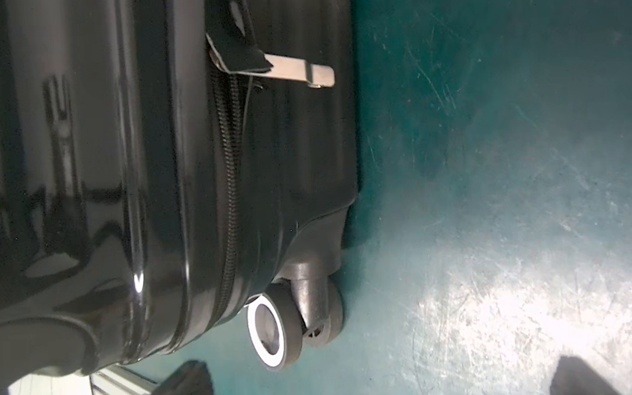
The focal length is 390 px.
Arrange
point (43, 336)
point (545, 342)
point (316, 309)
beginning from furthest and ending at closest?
point (316, 309) > point (545, 342) > point (43, 336)

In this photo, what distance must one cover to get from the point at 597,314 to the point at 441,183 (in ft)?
0.319

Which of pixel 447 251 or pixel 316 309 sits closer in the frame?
pixel 447 251

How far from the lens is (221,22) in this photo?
0.176m

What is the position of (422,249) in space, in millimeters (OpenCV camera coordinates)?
(68, 29, 239)

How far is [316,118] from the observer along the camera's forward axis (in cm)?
23.2

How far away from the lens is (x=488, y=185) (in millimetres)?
203

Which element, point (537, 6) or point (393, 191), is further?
point (393, 191)

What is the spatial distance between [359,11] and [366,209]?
0.404 feet

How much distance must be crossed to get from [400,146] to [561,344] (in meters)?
0.132

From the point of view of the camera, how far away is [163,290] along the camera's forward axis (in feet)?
0.590

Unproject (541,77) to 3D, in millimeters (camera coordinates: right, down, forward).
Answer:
(111, -55, 176)

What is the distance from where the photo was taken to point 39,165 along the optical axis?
154mm

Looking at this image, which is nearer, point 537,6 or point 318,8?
point 537,6

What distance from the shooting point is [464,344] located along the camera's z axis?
0.228 m

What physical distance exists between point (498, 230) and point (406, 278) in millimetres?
70

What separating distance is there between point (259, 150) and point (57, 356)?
110 mm

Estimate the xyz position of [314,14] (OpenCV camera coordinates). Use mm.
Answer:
(1, -100, 222)

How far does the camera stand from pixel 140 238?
0.171m

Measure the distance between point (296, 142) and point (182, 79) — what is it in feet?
0.244

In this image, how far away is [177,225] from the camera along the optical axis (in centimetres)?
17.8

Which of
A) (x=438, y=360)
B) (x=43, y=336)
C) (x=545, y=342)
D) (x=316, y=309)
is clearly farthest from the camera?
(x=316, y=309)

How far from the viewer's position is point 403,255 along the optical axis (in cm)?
25.0
